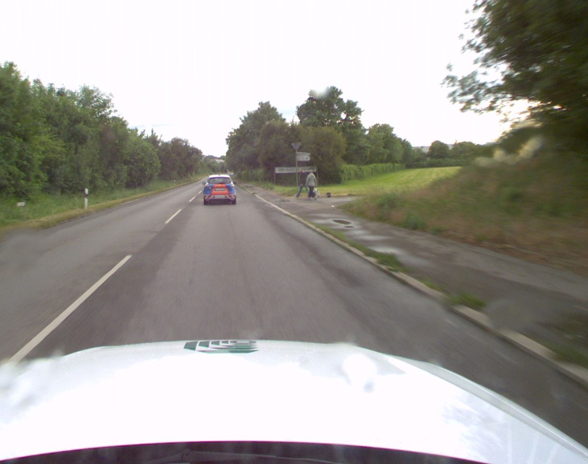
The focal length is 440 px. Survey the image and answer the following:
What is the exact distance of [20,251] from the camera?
9112mm

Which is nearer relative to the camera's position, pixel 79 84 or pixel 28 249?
pixel 28 249

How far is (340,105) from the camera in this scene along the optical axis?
70184mm

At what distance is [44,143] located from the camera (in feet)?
78.3

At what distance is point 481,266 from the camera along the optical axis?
24.5 feet

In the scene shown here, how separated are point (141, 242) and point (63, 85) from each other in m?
33.6

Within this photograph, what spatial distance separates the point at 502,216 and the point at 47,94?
3764 cm

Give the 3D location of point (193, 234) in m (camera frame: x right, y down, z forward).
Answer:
(-2.61, 0.08, 10.94)

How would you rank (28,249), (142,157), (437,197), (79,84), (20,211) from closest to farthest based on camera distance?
(28,249)
(437,197)
(20,211)
(79,84)
(142,157)

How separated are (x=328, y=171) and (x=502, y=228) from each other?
4479 cm

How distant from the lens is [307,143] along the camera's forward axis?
51540mm

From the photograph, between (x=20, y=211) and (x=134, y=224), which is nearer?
(x=134, y=224)

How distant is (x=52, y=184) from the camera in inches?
986

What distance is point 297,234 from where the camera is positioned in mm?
11161

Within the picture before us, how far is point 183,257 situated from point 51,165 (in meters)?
22.1

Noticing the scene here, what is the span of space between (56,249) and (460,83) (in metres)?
14.8

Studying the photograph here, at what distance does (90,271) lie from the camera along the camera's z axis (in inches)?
271

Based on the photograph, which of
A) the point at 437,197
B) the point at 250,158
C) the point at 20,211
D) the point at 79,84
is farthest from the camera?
the point at 250,158

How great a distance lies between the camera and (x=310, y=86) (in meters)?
69.9

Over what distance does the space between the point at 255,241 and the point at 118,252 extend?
9.88 feet

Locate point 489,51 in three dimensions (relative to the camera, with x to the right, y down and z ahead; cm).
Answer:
(379, -358, 927)

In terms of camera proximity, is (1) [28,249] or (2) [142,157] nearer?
(1) [28,249]

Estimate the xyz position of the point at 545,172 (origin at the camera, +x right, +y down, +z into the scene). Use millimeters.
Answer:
(5282, -1349, 10660)
